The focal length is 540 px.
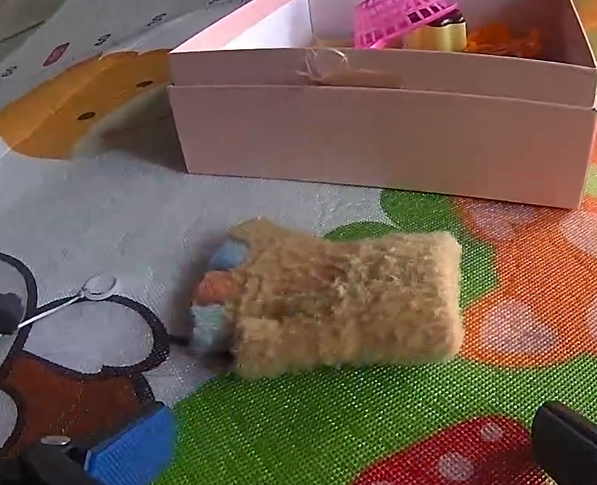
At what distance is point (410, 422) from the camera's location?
0.154 meters

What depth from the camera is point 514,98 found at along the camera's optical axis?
20.3 centimetres

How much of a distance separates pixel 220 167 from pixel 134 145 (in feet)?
0.284

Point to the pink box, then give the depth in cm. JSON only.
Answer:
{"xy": [388, 133], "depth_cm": 23.4}

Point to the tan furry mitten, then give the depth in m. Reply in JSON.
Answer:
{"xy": [337, 302], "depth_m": 0.165}

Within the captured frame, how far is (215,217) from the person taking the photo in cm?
25.5

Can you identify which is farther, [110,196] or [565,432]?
[110,196]

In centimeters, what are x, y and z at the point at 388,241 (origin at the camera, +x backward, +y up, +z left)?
(-18.3, 0.0, -3.0)

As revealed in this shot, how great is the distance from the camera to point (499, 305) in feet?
0.615

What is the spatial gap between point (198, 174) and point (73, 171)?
0.092 metres

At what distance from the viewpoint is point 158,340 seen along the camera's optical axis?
0.645ft

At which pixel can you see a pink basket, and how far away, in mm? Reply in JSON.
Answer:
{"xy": [403, 19], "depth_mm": 324}

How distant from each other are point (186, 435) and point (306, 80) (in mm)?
154

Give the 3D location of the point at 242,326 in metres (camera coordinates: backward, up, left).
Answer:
(-0.171, -0.026, 0.018)

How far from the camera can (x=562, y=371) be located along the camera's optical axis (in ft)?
0.521

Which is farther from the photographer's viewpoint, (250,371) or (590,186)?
(590,186)

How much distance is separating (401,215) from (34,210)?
0.669 feet

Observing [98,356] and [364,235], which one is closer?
[98,356]

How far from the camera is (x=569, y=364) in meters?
0.160

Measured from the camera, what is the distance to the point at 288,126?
250 millimetres
